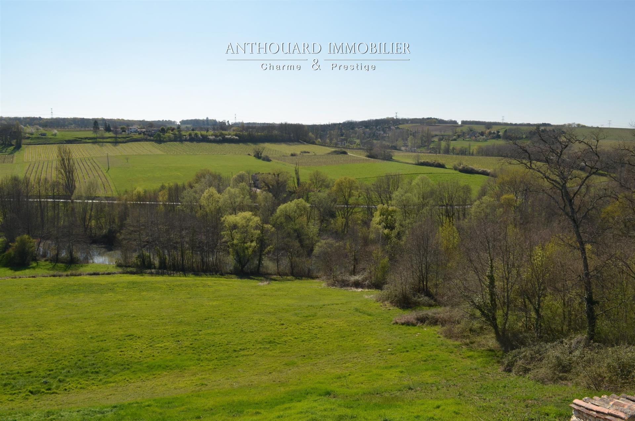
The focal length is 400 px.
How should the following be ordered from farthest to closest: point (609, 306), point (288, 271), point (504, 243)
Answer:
point (288, 271)
point (504, 243)
point (609, 306)

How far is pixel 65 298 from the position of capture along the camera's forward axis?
40.0m

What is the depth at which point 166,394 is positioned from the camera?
19.5 metres

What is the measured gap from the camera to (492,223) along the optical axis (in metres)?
28.4

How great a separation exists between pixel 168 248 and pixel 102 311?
25599mm

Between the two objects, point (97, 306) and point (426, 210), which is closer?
point (97, 306)

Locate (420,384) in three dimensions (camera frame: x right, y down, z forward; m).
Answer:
(4.86, 8.18, 18.61)

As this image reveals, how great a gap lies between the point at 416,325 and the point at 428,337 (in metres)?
2.77

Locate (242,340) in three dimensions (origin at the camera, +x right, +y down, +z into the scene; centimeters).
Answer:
(-529, 910, 2783)

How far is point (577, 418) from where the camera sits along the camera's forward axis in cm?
1204

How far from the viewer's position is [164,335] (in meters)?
28.7

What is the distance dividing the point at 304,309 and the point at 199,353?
11.1 metres

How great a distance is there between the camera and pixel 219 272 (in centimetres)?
5750

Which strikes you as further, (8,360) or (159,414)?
(8,360)

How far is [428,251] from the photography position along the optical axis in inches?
1457

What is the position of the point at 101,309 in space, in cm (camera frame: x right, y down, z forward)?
(-1938, 887, 3547)

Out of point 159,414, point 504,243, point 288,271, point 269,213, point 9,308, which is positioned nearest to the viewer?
point 159,414

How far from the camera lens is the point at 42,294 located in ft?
136

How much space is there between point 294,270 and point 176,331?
29.6m

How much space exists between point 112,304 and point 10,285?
650 inches

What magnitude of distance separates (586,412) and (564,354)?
6991 mm

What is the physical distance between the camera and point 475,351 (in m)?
23.2

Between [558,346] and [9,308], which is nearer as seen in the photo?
[558,346]
